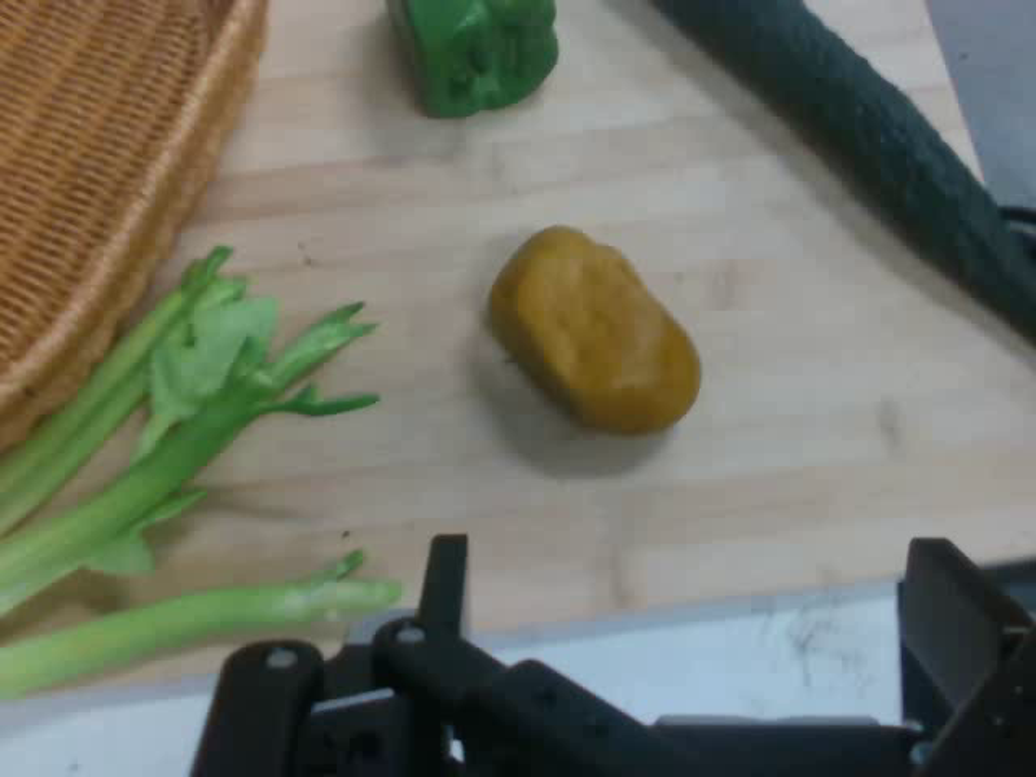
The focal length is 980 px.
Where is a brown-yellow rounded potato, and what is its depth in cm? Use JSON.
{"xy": [594, 329], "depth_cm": 36.5}
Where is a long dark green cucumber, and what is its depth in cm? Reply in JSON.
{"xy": [873, 128], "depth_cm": 41.6}
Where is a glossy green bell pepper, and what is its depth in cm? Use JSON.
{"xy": [475, 52], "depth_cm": 40.8}
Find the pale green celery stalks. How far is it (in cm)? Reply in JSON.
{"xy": [162, 470], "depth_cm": 35.4}
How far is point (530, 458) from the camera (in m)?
0.395
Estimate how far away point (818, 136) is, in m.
0.441
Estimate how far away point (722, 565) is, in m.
0.381
